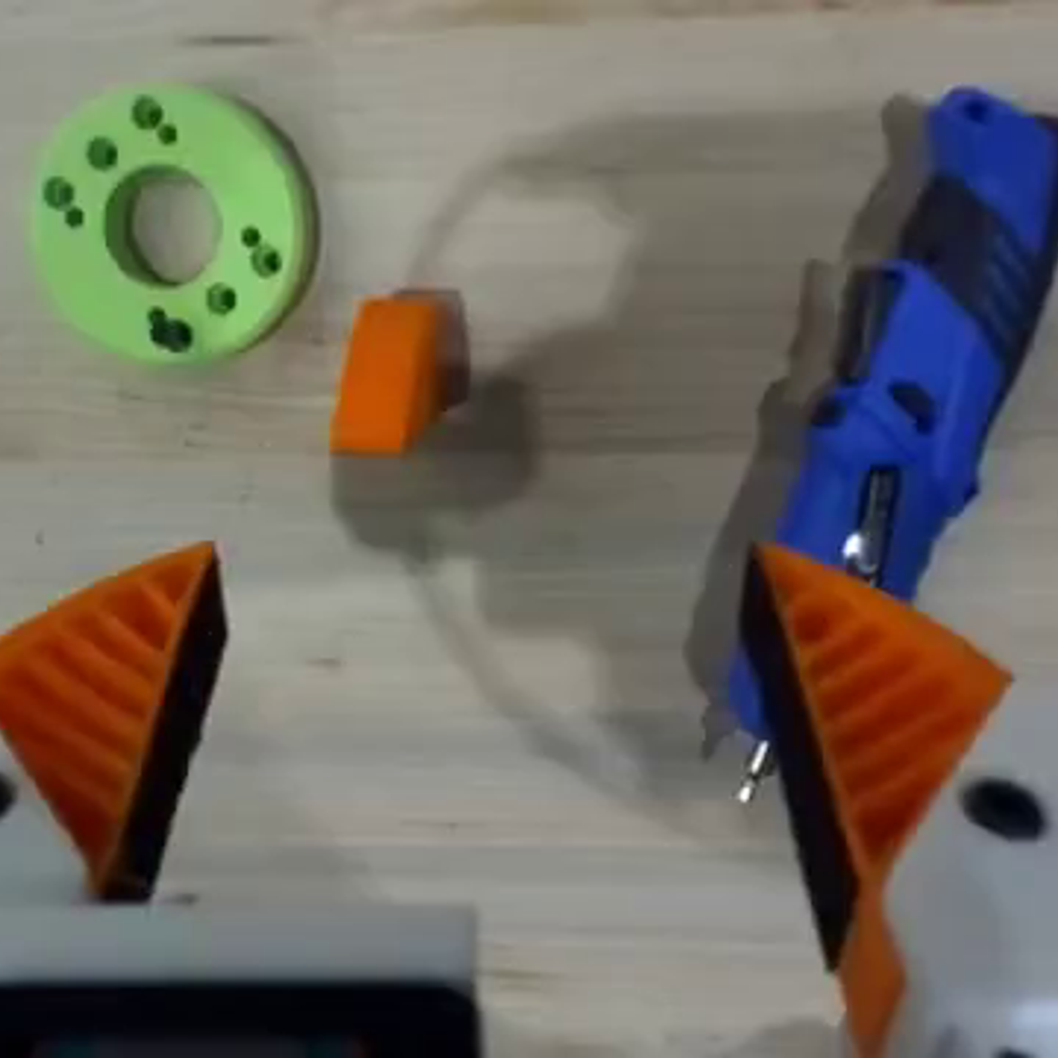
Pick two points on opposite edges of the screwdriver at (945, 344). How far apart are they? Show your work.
Real size ≈ 5.3 cm
Edge pixels: (841, 304), (1017, 372)
Apparent size = √((1017 - 841)² + (372 - 304)²) = 189 px
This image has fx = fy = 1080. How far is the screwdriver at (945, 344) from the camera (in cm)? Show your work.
Depth = focal length · real size / apparent size = 1080 · 5.3 / 189 = 30.3 cm
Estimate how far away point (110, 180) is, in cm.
33.5
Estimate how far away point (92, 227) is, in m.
0.338
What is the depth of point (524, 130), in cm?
34.2
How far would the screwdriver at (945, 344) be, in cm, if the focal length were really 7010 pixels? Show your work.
Depth = focal length · real size / apparent size = 7010 · 5.3 / 189 = 196.6 cm
